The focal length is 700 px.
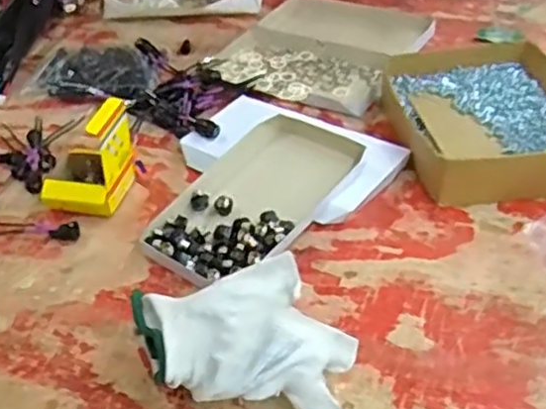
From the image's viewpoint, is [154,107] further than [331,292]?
Yes

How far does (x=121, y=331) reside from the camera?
1.478ft

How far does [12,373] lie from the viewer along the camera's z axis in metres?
0.424

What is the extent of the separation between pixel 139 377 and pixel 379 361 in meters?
0.148

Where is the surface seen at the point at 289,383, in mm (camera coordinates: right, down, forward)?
(9, 99, 384)

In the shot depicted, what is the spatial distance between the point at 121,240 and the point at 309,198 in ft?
0.492

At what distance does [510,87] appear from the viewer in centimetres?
63.8

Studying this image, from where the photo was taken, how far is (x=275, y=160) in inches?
22.47

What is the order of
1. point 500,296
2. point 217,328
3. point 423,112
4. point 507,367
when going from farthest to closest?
point 423,112 → point 500,296 → point 507,367 → point 217,328

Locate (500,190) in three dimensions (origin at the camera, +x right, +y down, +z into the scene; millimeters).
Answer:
(166, -9, 540)

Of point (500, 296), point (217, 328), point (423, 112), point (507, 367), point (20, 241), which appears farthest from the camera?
point (423, 112)

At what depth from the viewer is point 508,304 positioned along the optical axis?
0.467 m

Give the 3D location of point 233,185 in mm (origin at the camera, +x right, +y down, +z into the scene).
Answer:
(-32, -14, 546)

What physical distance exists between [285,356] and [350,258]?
137 mm

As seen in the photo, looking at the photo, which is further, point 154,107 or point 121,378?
point 154,107

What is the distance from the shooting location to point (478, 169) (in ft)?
1.736

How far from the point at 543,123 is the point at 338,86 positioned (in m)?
0.187

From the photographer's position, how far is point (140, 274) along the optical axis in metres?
0.492

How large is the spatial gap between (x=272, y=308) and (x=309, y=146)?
216mm

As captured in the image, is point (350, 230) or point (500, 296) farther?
point (350, 230)

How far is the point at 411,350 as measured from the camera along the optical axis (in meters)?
0.438

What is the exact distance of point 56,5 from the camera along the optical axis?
2.811 feet

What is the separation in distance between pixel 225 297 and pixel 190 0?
574 mm
